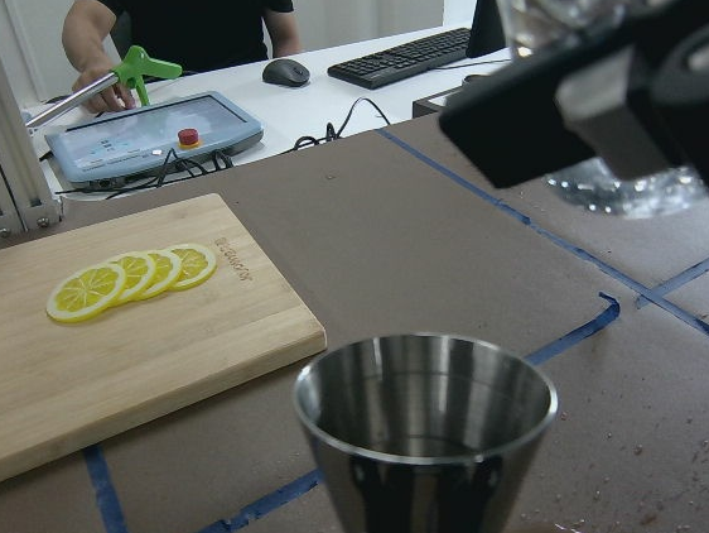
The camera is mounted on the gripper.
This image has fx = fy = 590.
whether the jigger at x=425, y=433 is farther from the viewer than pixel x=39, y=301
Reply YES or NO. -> NO.
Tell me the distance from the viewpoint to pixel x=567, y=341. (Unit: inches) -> 16.2 in.
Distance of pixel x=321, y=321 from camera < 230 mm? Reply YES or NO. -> NO.
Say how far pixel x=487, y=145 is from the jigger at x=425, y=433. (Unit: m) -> 0.073 m.
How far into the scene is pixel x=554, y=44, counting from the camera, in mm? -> 117 mm.
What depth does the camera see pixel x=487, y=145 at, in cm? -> 13.3 cm.
